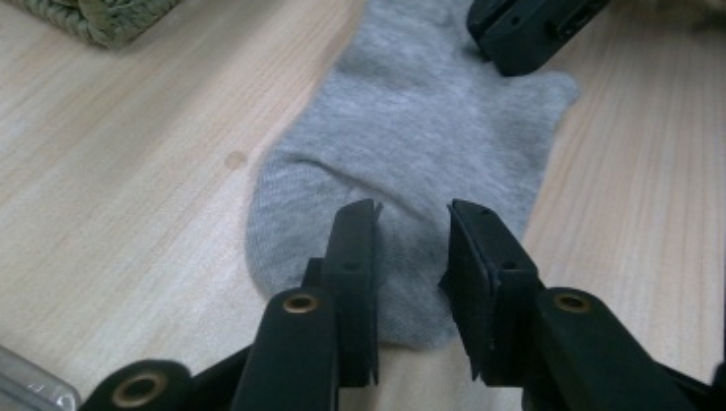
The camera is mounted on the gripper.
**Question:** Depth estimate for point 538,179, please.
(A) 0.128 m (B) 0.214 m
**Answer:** A

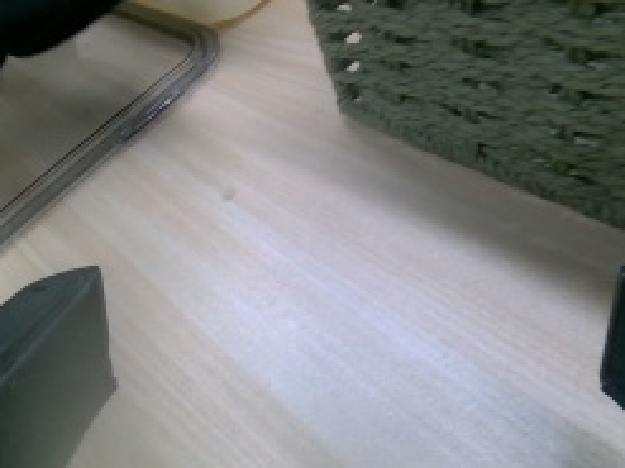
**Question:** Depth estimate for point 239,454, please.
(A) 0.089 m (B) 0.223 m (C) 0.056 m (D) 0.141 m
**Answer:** D

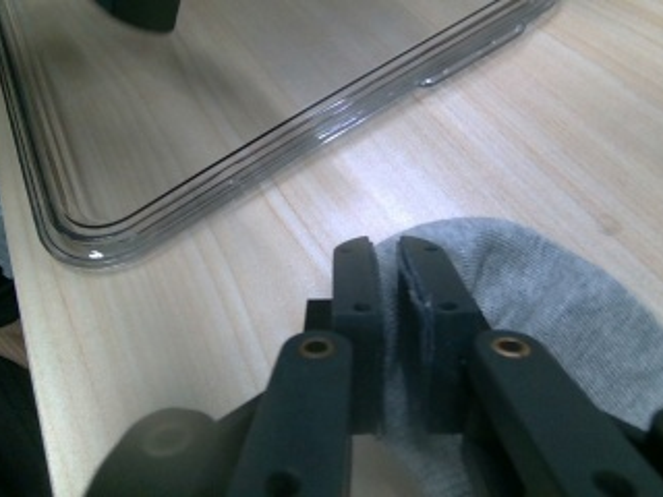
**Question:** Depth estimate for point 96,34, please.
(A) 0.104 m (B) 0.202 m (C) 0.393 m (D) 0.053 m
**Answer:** B

